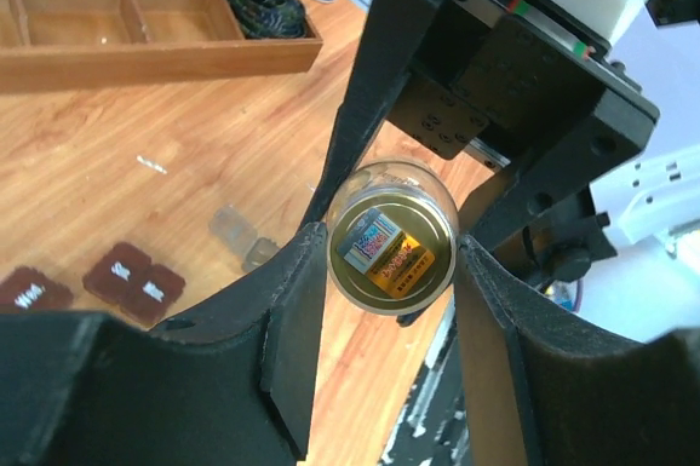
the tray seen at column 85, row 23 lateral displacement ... 292 millimetres left
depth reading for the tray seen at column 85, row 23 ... 431 millimetres
